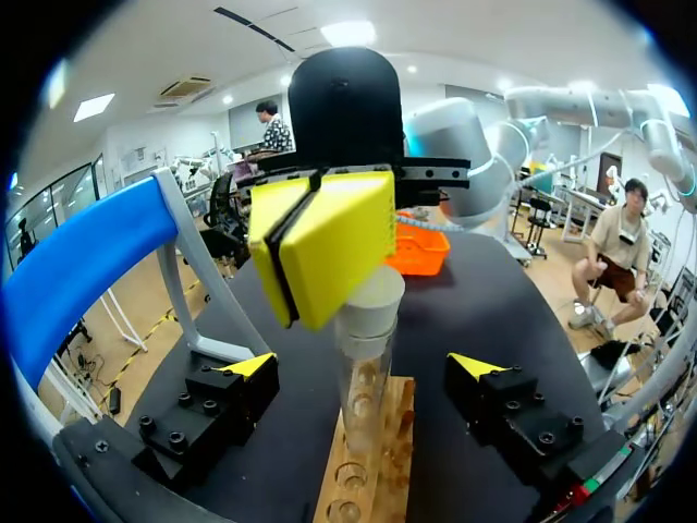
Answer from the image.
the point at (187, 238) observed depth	7.1 inches
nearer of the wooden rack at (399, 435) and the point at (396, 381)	The wooden rack at (399, 435)
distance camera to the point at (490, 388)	2.4 inches
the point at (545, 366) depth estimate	9.5 inches
